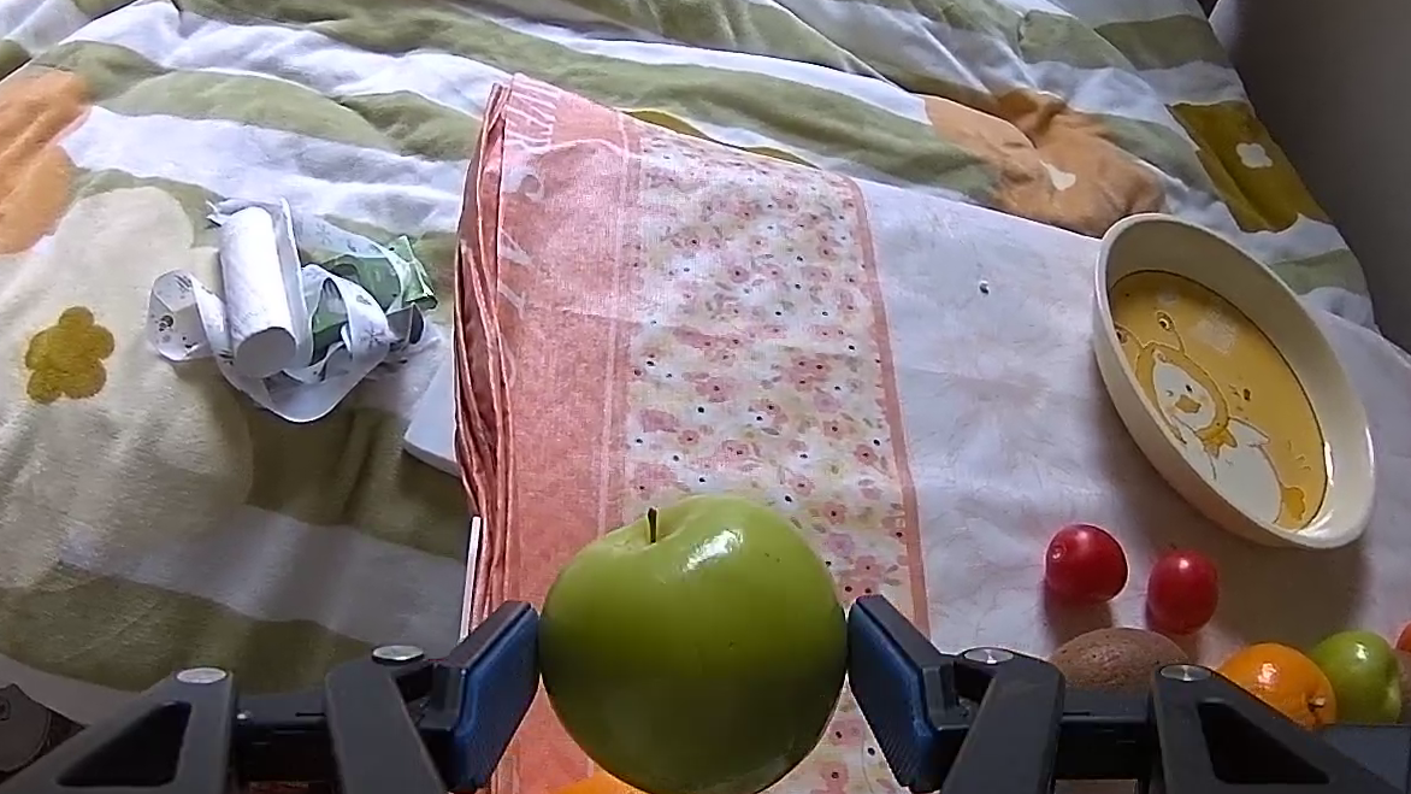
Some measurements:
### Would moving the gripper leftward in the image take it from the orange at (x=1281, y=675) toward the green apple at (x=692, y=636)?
Yes.

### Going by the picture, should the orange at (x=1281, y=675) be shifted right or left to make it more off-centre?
Right.

